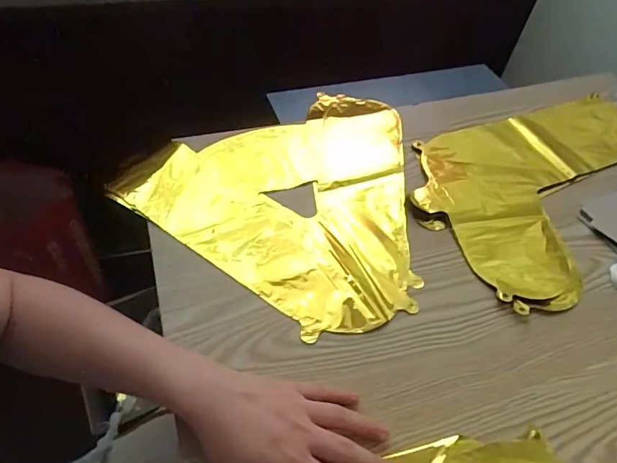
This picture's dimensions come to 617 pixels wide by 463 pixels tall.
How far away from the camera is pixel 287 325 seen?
0.414 metres

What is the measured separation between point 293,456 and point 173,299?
0.179m

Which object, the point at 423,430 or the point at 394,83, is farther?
the point at 394,83

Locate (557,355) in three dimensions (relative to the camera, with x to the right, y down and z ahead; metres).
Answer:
(0.230, 0.114, 0.425)

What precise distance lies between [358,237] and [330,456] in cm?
23.0

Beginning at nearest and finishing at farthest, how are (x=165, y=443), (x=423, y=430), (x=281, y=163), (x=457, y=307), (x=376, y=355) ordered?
(x=423, y=430) → (x=376, y=355) → (x=457, y=307) → (x=281, y=163) → (x=165, y=443)

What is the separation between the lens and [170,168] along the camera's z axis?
0.514 m

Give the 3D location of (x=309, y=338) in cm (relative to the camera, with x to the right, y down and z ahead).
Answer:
(0.0, 9.6, 40.9)

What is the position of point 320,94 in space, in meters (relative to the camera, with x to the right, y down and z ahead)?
(0.019, -0.213, 0.684)

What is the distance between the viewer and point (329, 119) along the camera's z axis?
0.616 meters

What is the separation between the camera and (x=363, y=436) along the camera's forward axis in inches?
13.68

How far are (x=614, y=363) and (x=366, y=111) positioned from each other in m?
0.417

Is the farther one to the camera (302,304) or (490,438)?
(302,304)

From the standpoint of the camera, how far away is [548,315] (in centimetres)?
45.1

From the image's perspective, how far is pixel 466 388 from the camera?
0.396 meters

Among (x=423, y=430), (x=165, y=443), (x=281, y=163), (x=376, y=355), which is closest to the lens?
(x=423, y=430)

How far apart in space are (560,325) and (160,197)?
1.411 ft

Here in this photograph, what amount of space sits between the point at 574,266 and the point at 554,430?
19.1 centimetres

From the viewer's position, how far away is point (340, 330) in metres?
0.416

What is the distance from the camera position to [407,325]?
0.428 metres

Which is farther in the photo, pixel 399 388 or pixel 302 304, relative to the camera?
pixel 302 304

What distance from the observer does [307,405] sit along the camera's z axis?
0.348 meters

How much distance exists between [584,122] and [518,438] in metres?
0.483
